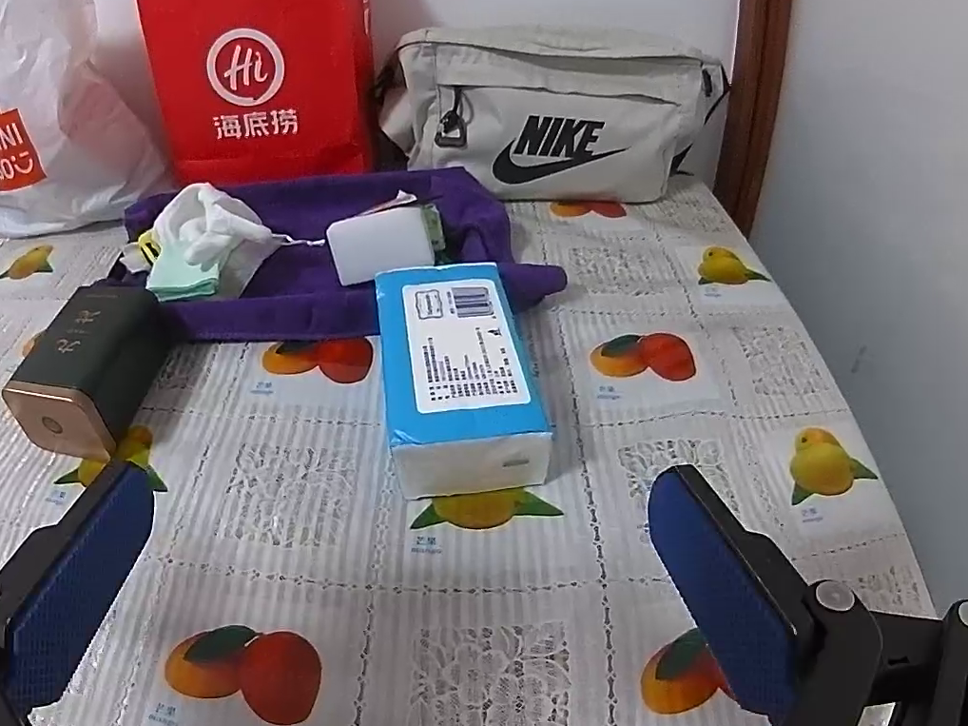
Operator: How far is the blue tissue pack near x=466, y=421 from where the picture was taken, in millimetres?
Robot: About 307 millimetres.
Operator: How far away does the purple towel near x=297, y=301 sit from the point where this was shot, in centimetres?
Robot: About 43 centimetres.
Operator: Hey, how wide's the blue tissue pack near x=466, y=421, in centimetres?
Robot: About 9 centimetres.
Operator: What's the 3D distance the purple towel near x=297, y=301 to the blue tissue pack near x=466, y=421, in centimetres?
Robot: About 18 centimetres.
